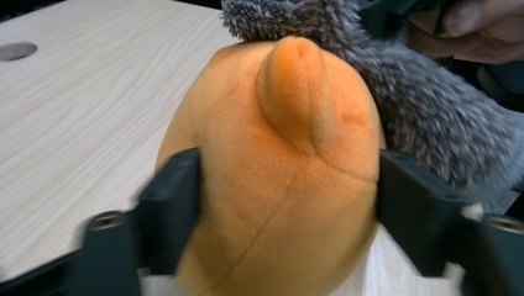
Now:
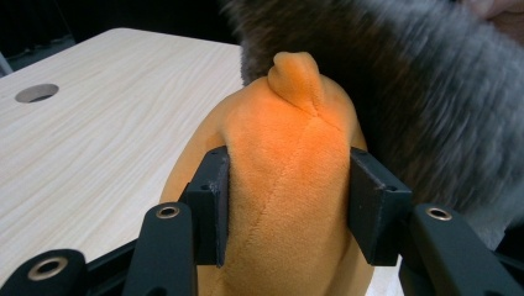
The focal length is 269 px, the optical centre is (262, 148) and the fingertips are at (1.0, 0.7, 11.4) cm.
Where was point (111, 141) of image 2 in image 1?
[97, 106]
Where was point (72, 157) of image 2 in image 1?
[52, 122]
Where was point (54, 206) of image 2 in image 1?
[31, 174]
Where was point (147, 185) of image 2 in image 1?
[138, 154]
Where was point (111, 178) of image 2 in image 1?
[97, 145]
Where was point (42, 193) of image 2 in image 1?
[16, 159]
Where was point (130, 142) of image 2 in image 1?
[118, 108]
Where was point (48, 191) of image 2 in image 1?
[24, 158]
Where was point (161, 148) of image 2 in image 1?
[153, 116]
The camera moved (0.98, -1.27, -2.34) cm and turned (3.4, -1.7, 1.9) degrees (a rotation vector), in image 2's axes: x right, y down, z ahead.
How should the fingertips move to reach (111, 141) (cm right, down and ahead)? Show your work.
In image 1: (97, 106)
Lens distortion: small
Without the rotation = (97, 106) rotated by (-3.4, 1.7, -1.9) degrees = (108, 128)
Parallax in y = 128 − 141 = -13 px
Pixels from centre = 128 − 148 = -20 px
Depth = (focal length × move down − pixels from centre × move ahead) / parallax = (269 × (-1.27) − (-20) × (-2.34)) / (-13) = (-341.63 − 46.8) / (-13) = -388.43 / (-13) = 29.9 cm
Right of the camera = (x − centre x) × depth / focal length = (111 − 262) × 29.9 / 269 = -16.8 cm
Down from the camera = (y − centre y) × depth / focal length = (141 − 148) × 29.9 / 269 = -0.8 cm
From the fingertips = (right, down, depth) − fingertips = (-16.8, -0.8, 29.9) − (1.0, 0.7, 11.4) = (-17.8, -1.5, 18.5) cm
Between the fingers? no
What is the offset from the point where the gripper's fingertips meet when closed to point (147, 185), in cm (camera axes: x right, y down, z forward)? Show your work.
In image 1: (138, 154)
Lens distortion: small, but the shift is too small to rely on once the turn is undone
Depth ≈ 24.9 cm
Right of the camera = (x − centre x) × depth / focal length = (147 − 262) × 24.9 / 269 = -10.6 cm
Down from the camera = (y − centre y) × depth / focal length = (185 − 148) × 24.9 / 269 = 3.4 cm
From the fingertips = (right, down, depth) − fingertips = (-10.6, 3.4, 24.9) − (1.0, 0.7, 11.4) = (-11.6, 2.7, 13.5) cm
Between the fingers? no
